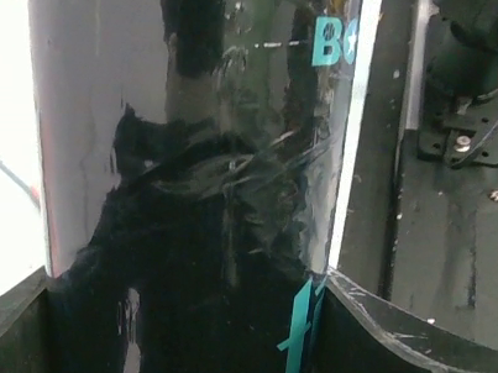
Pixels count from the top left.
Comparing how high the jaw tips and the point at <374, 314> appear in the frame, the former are higher.
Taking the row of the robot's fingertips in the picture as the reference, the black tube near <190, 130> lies above it.
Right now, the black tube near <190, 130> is 2.9 in from the gripper tips.
